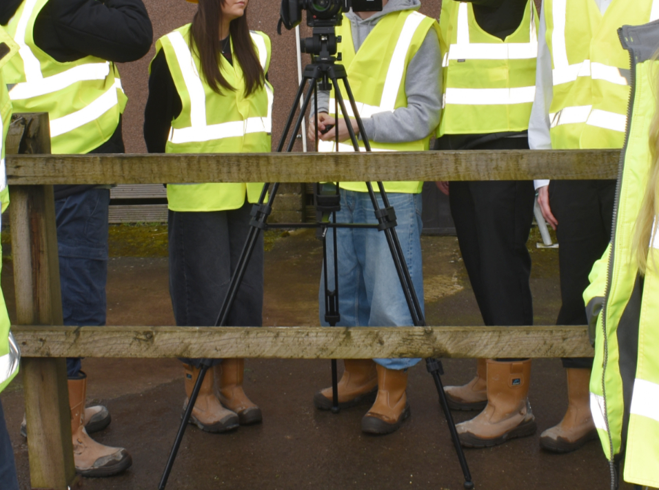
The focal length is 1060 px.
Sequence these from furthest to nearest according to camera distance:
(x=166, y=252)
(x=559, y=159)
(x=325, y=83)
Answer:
(x=166, y=252) → (x=325, y=83) → (x=559, y=159)

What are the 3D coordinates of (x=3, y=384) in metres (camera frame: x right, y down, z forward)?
(-0.69, 0.29, 2.27)

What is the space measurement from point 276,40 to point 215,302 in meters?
4.78

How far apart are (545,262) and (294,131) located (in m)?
3.72

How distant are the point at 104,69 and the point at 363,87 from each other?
3.56 feet

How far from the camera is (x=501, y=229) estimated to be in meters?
4.36

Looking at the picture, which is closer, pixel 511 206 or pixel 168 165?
pixel 168 165

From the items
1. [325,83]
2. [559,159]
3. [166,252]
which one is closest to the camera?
[559,159]

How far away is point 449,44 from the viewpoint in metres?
4.50

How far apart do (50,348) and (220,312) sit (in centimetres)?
70

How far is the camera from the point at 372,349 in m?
3.38

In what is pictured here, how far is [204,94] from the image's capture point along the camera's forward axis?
434 centimetres

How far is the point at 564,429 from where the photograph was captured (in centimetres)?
423

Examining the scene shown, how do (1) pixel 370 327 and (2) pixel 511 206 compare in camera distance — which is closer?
(1) pixel 370 327

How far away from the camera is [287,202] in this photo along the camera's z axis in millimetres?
8009

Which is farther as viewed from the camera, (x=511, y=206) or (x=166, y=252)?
(x=166, y=252)

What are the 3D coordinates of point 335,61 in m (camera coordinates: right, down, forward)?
(0.02, -0.70, 4.03)

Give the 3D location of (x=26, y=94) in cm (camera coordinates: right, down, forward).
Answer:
(-120, -59, 414)

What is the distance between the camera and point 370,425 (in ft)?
14.4

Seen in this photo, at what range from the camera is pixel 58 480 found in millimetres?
3484

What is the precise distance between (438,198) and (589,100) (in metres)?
4.30

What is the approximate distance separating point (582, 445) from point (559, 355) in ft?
3.58

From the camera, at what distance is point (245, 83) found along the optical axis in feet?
14.5
